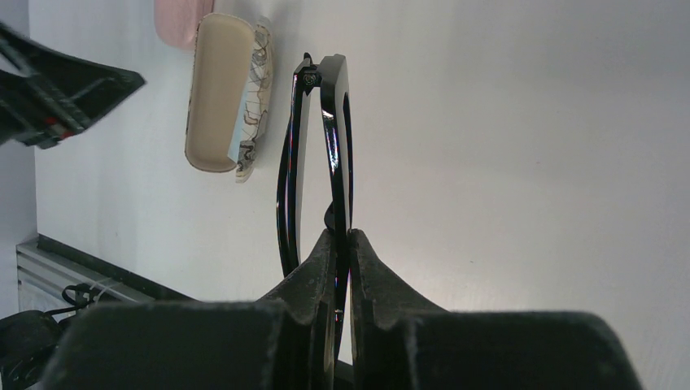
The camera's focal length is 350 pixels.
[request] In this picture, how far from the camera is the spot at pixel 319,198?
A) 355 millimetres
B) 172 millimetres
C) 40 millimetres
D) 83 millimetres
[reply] A) 355 millimetres
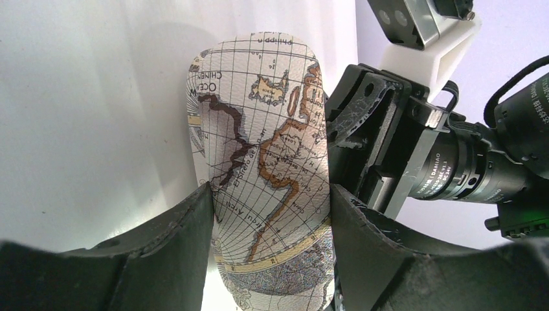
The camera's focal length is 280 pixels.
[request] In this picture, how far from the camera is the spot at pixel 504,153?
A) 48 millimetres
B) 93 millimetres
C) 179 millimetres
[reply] C) 179 millimetres
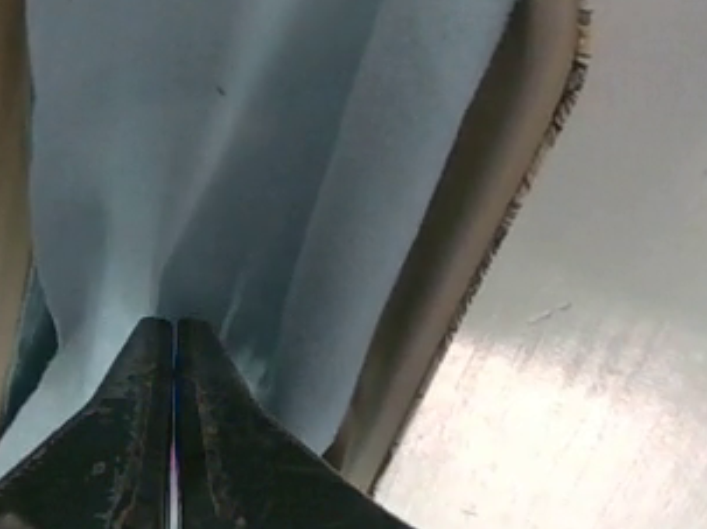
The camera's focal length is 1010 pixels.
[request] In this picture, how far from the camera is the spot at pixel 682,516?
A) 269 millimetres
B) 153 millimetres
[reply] B) 153 millimetres
